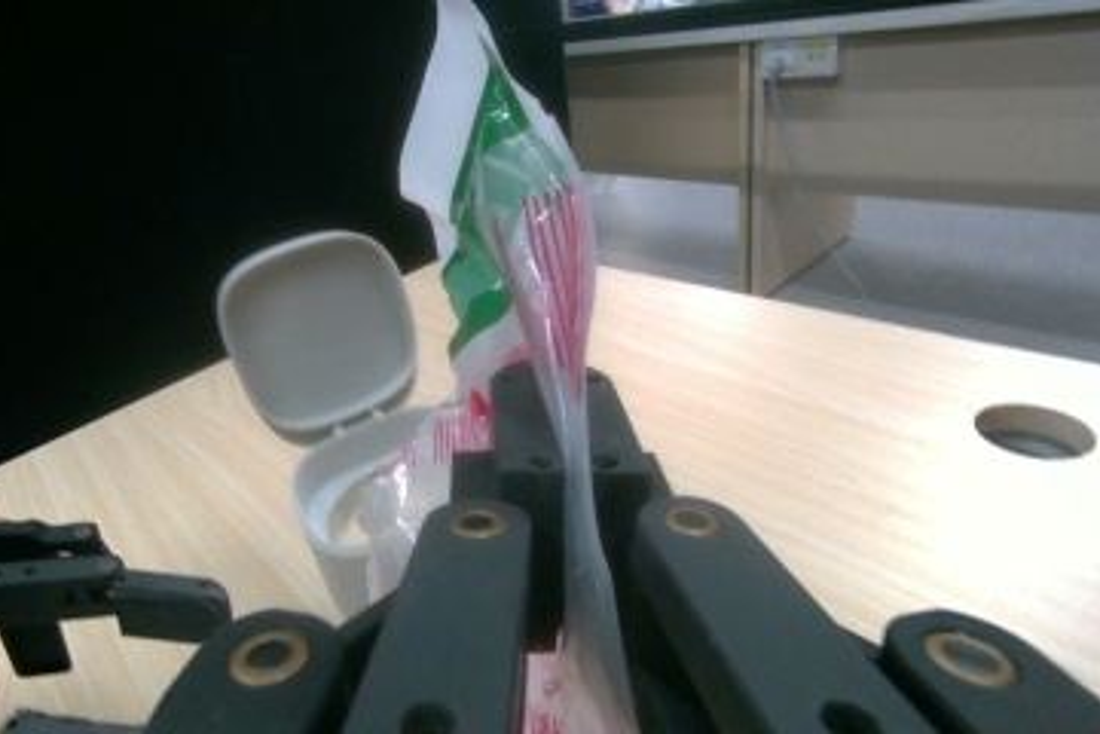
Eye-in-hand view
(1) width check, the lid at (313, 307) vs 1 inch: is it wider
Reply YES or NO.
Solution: YES
